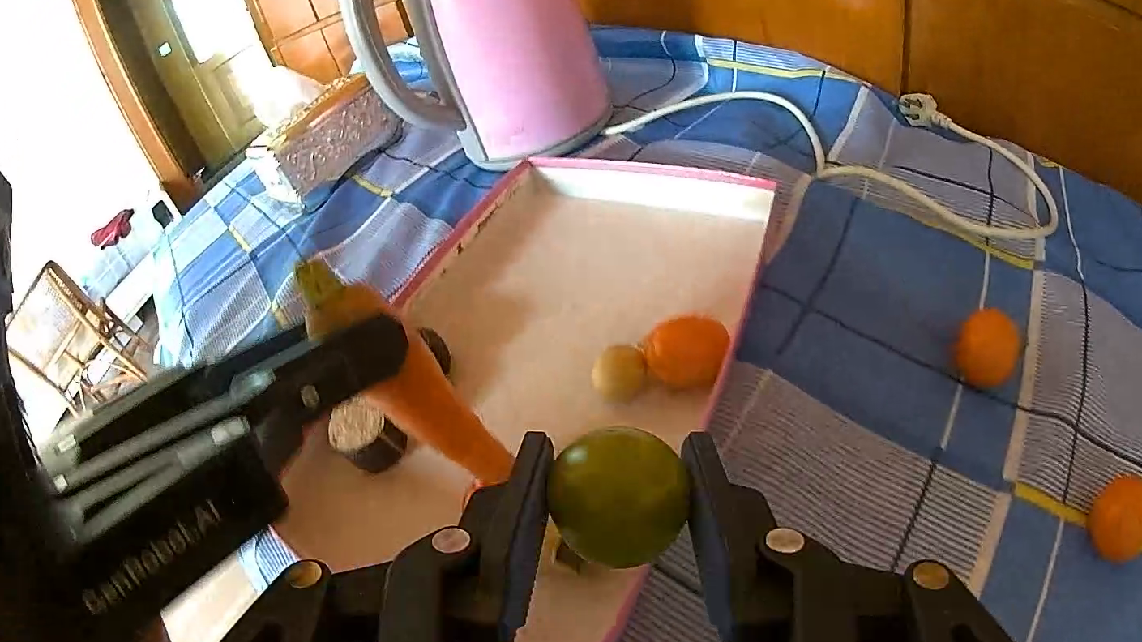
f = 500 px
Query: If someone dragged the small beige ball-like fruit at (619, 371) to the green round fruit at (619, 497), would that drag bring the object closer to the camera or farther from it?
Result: Closer
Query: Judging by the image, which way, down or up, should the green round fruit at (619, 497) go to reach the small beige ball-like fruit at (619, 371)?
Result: Up
